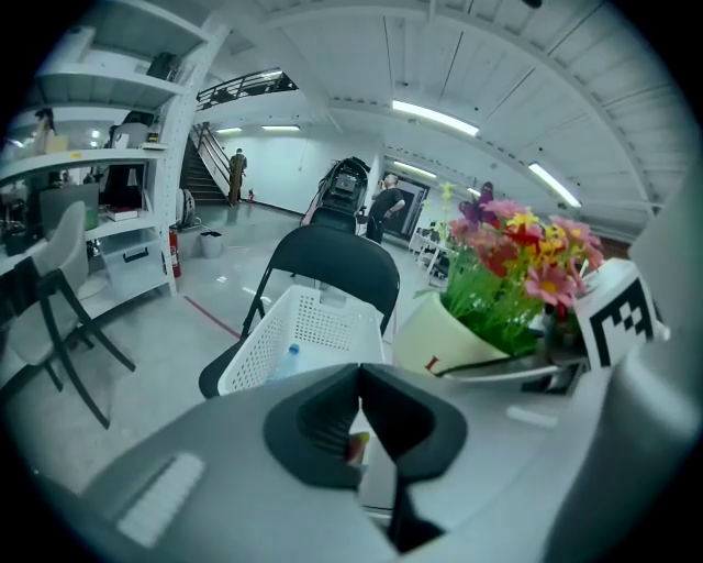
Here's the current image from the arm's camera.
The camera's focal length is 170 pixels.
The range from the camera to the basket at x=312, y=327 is twenty inches.
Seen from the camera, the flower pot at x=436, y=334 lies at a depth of five inches.
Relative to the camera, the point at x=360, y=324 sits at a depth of twenty inches.
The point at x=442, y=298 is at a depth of six inches.
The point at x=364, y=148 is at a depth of one hundred thirty-four inches.
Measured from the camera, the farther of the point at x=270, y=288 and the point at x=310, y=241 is the point at x=270, y=288.
